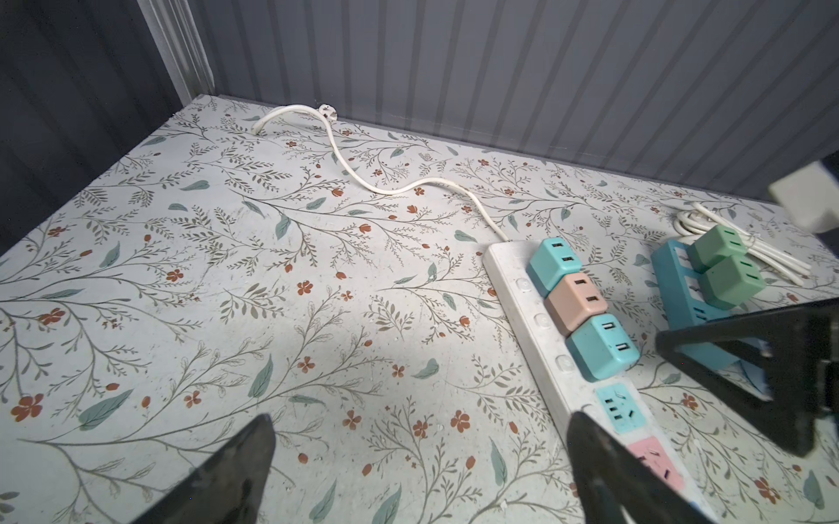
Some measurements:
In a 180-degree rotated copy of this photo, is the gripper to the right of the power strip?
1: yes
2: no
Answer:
1
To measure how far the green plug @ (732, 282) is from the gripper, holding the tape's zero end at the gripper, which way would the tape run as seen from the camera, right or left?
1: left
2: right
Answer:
2
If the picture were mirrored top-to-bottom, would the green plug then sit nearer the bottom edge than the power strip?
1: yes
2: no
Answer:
1
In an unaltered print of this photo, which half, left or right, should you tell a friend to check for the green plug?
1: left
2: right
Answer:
2
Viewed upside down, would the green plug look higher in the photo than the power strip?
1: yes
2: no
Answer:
2
